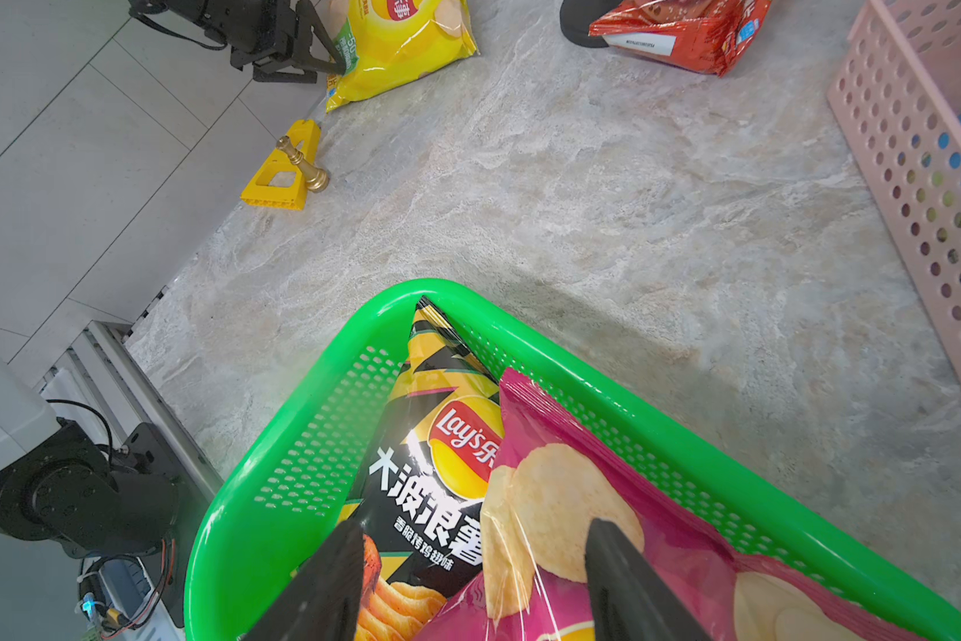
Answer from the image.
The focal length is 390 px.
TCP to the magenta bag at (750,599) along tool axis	1 inch
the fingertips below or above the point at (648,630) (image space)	Above
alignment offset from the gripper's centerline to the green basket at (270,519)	6 inches to the left and 6 inches down
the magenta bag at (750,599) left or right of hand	Right
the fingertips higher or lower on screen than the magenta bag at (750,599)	Higher
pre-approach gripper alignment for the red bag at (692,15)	7 inches to the right and 6 inches up
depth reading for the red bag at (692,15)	13 inches
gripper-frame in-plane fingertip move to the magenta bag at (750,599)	4 inches to the right and 3 inches down
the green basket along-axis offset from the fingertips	5 inches
